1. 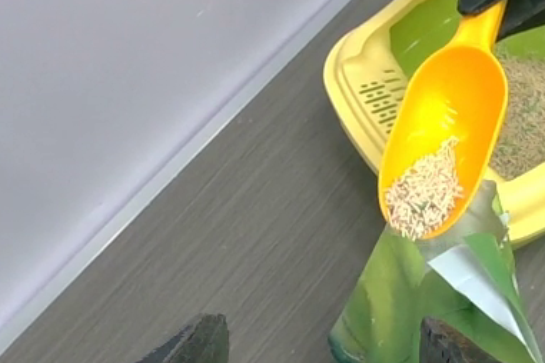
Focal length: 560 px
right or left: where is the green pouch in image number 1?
right

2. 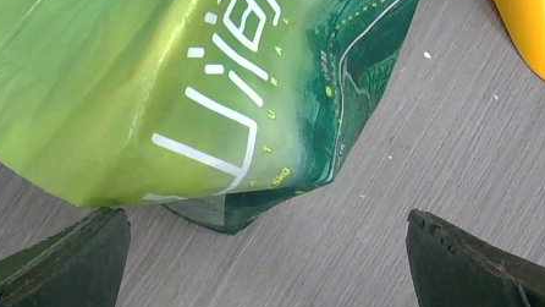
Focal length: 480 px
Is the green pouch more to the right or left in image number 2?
left

